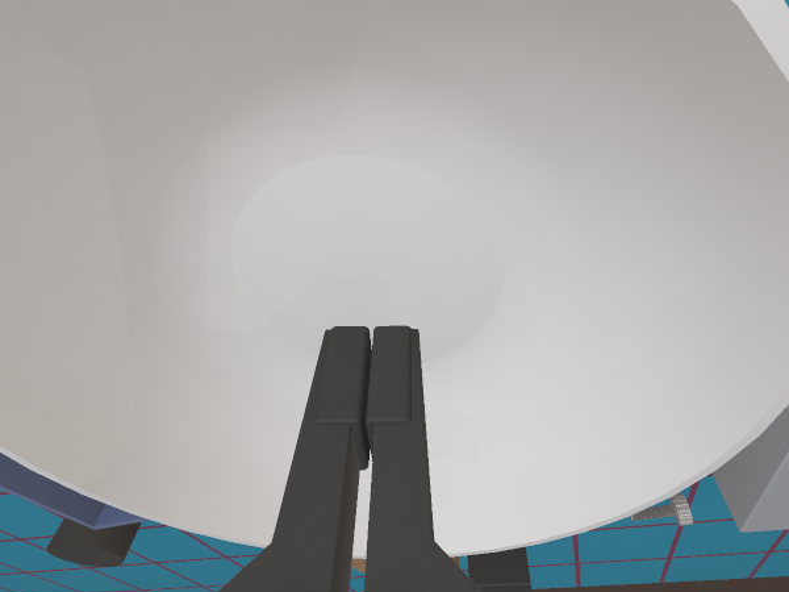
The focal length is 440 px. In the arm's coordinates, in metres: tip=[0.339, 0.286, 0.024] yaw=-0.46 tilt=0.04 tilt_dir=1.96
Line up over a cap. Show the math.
Cap: pixel (92, 543)
Spot straight below the gripper: (385, 273)
Offset right in the image ≈ -0.166 m
Offset up in the image ≈ -0.170 m
Image right, in the arm's axes = (cos(yaw), sin(yaw)) = (cos(-0.46), sin(-0.46)) = (0.896, -0.444)
Image up, in the arm's axes = (-sin(yaw), cos(yaw)) = (0.444, 0.896)
Move = offset right · image right + offset up · image up = -0.166 · (0.896, -0.444) + (-0.170) · (0.444, 0.896) = (-0.224, -0.079) m
Goal = tip + move = (0.339, 0.286) + (-0.224, -0.079) = (0.115, 0.207) m
Distance to move = √((-0.224)² + (-0.079)²) = 0.238 m
Lined up to begin with (within 0.02 m)? 0.238 ≥ 0.02, so no
